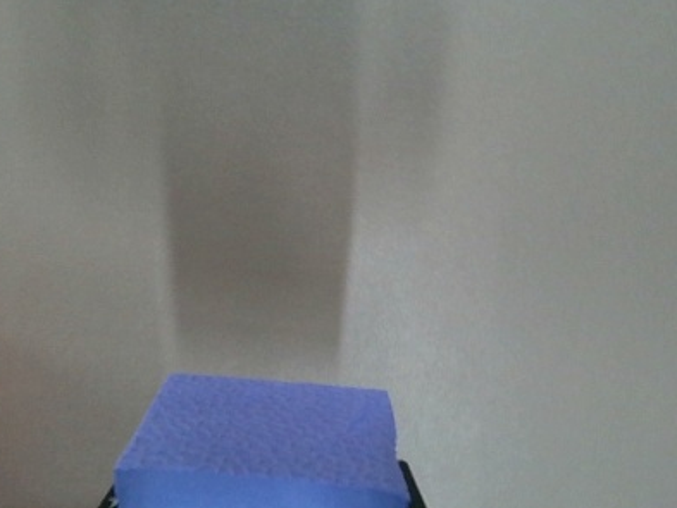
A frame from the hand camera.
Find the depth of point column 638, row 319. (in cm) 25.7cm
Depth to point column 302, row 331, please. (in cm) 25.7cm
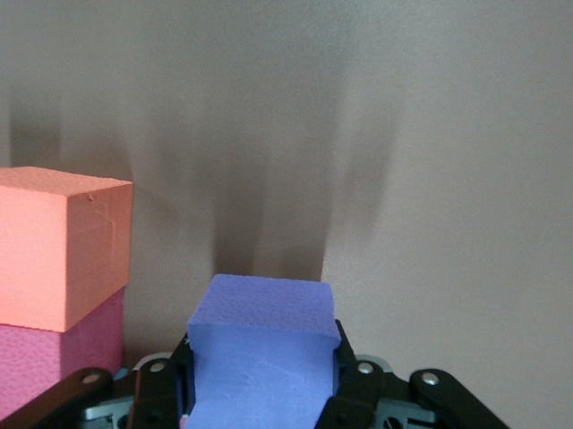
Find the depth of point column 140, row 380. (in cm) 10.7cm
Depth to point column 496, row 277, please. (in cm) 20.4cm
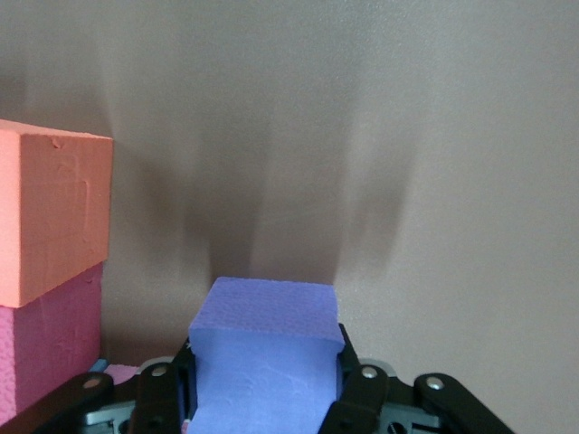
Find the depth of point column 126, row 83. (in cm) 16.3cm
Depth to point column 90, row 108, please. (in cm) 16.6cm
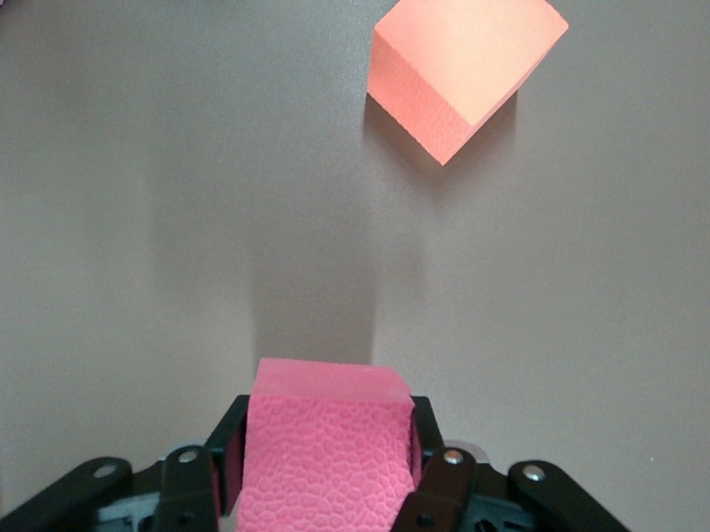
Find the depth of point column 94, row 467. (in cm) 10.5cm
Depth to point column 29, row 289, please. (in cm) 23.3cm
